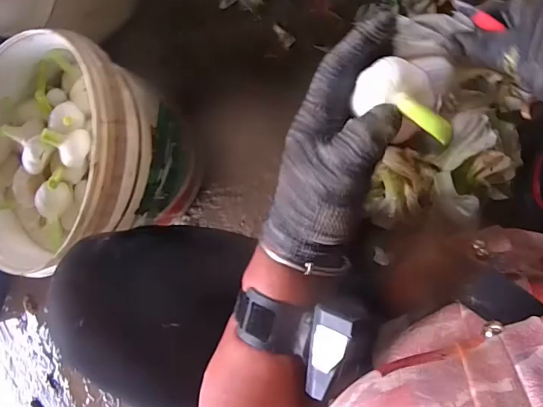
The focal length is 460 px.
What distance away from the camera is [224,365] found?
0.310 meters

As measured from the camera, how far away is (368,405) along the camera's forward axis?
0.710ft

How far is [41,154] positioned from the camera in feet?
1.739

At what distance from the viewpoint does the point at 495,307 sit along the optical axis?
0.255 m

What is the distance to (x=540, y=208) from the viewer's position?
21.83 inches

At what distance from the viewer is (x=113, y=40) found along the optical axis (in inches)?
32.59

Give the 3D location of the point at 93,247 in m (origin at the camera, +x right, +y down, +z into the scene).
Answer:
(-0.159, 0.036, 0.381)

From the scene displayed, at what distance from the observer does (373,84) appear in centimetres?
27.3

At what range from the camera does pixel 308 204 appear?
269 millimetres

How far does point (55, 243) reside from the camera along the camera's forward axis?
562mm
